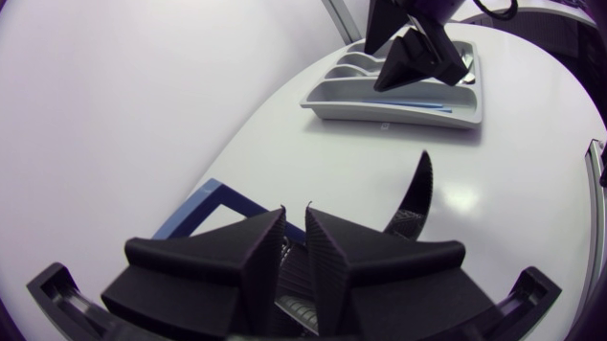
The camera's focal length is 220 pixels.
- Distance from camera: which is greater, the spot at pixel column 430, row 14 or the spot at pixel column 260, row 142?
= spot at pixel column 260, row 142
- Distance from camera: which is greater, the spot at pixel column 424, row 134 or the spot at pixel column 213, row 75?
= spot at pixel column 213, row 75
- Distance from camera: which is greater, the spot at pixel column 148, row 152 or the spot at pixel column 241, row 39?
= spot at pixel column 241, row 39
